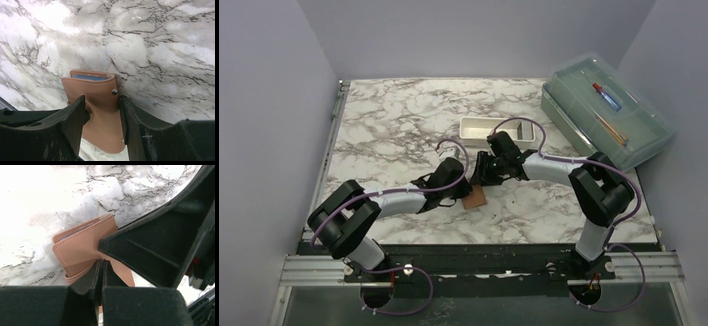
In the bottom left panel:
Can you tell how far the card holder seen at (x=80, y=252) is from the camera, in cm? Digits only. 13.8
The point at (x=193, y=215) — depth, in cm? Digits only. 8.2
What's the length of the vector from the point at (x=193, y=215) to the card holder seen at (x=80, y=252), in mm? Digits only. 102
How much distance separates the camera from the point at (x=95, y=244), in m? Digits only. 0.143
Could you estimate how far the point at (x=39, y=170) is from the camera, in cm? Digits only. 12.5
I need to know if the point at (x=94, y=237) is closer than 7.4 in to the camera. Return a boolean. True
